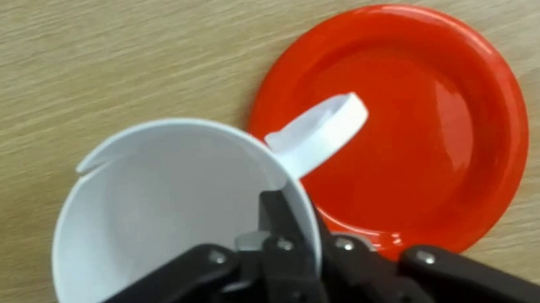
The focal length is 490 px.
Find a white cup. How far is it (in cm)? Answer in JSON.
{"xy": [176, 174], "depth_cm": 19.3}
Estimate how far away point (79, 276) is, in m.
0.182
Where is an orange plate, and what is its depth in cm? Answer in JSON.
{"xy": [415, 187], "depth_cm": 25.2}
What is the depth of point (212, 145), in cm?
18.4
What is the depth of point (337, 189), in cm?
25.4
